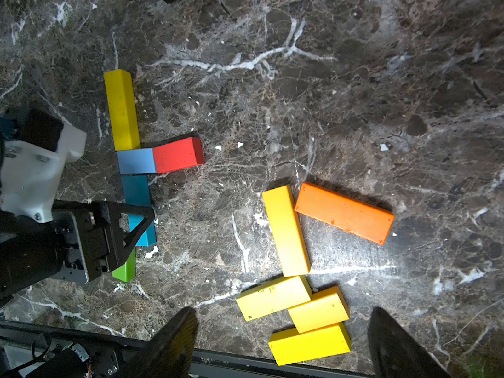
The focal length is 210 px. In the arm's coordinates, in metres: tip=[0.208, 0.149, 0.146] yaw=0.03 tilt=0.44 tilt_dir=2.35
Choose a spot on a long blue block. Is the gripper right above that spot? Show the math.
Long blue block: pixel (135, 160)
Going straight down, the gripper lands at: (321, 226)
Gap right in the picture: about -0.231 m
Gap up in the picture: about 0.063 m
Picture right, in the arm's axes = (cos(yaw), sin(yaw)) = (cos(0.03), sin(0.03)) = (1.000, 0.030)
Picture up, in the arm's axes = (-sin(yaw), cos(yaw)) = (-0.030, 1.000)
Move = gap right * picture right + gap up * picture up = -0.231 * (1.000, 0.030) + 0.063 * (-0.030, 1.000) = (-0.233, 0.056) m
Goal = tip + move = (0.208, 0.149) + (-0.233, 0.056) = (-0.025, 0.205) m
Length of the move = sqrt((-0.233)^2 + 0.056^2) = 0.240 m
Lined up (within 0.02 m)? 0.240 >= 0.02, so no
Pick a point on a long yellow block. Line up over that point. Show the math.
Long yellow block: pixel (278, 198)
Going straight down, the gripper lands at: (321, 226)
Gap right in the picture: about -0.043 m
Gap up in the picture: about 0.027 m
Picture right, in the arm's axes = (cos(yaw), sin(yaw)) = (cos(0.03), sin(0.03)) = (1.000, 0.030)
Picture up, in the arm's axes = (-sin(yaw), cos(yaw)) = (-0.030, 1.000)
Move = gap right * picture right + gap up * picture up = -0.043 * (1.000, 0.030) + 0.027 * (-0.030, 1.000) = (-0.044, 0.026) m
Goal = tip + move = (0.208, 0.149) + (-0.044, 0.026) = (0.164, 0.175) m
Length of the move = sqrt((-0.044)^2 + 0.026^2) = 0.051 m
Lined up to begin with (within 0.02 m)? 0.051 >= 0.02, so no
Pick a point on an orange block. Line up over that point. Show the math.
Orange block: pixel (356, 217)
Going straight down, the gripper lands at: (321, 226)
Gap right in the picture: about 0.032 m
Gap up in the picture: about 0.016 m
Picture right, in the arm's axes = (cos(yaw), sin(yaw)) = (cos(0.03), sin(0.03)) = (1.000, 0.030)
Picture up, in the arm's axes = (-sin(yaw), cos(yaw)) = (-0.030, 1.000)
Move = gap right * picture right + gap up * picture up = 0.032 * (1.000, 0.030) + 0.016 * (-0.030, 1.000) = (0.032, 0.017) m
Goal = tip + move = (0.208, 0.149) + (0.032, 0.017) = (0.240, 0.166) m
Length of the move = sqrt(0.032^2 + 0.017^2) = 0.036 m
Lined up to begin with (within 0.02 m)? 0.036 >= 0.02, so no
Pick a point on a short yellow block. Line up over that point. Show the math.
Short yellow block: pixel (294, 347)
Going straight down, the gripper lands at: (321, 226)
Gap right in the picture: about -0.025 m
Gap up in the picture: about -0.128 m
Picture right, in the arm's axes = (cos(yaw), sin(yaw)) = (cos(0.03), sin(0.03)) = (1.000, 0.030)
Picture up, in the arm's axes = (-sin(yaw), cos(yaw)) = (-0.030, 1.000)
Move = gap right * picture right + gap up * picture up = -0.025 * (1.000, 0.030) + (-0.128) * (-0.030, 1.000) = (-0.021, -0.129) m
Goal = tip + move = (0.208, 0.149) + (-0.021, -0.129) = (0.187, 0.020) m
Length of the move = sqrt((-0.021)^2 + (-0.129)^2) = 0.131 m
Lined up to begin with (within 0.02 m)? 0.131 >= 0.02, so no
